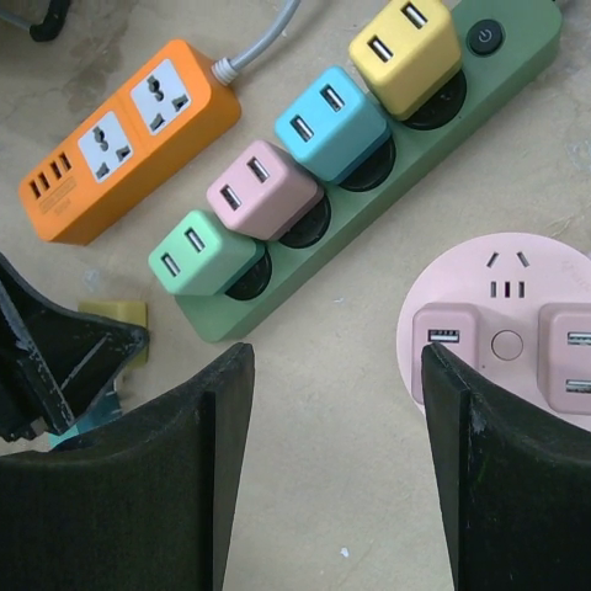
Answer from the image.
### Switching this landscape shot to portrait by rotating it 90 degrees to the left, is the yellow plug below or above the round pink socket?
Below.

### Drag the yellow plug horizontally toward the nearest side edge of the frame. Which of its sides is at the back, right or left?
Right.

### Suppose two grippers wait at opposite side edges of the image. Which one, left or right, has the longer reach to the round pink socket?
Left.

